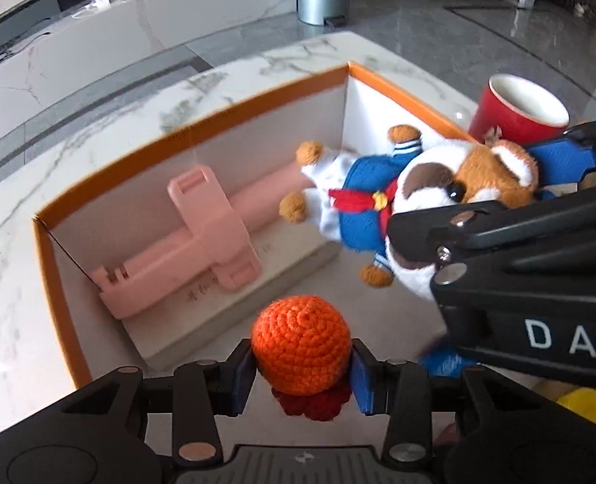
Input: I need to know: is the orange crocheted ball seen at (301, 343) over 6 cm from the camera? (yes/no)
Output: yes
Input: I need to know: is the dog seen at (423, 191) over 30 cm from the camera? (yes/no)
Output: no
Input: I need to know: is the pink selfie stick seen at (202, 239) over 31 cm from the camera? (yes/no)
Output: no
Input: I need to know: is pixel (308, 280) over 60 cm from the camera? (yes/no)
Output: no
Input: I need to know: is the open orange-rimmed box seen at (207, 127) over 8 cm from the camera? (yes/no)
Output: yes
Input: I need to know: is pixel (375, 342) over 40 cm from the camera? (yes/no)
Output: no
